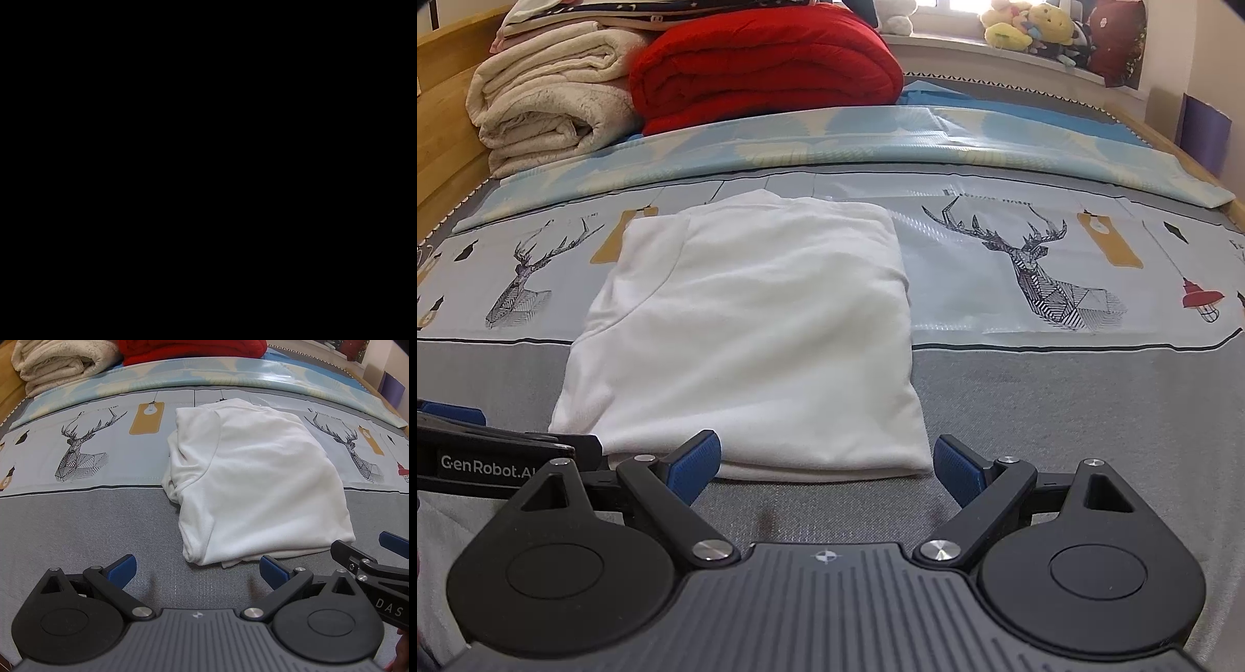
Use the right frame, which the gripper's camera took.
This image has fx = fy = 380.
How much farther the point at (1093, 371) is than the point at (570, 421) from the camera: 0.045 meters.
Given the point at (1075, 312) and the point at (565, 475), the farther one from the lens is the point at (1075, 312).
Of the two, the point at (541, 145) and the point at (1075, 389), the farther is the point at (541, 145).
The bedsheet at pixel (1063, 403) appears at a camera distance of 0.250 meters.
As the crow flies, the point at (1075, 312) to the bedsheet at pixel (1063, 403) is 0.114 meters.
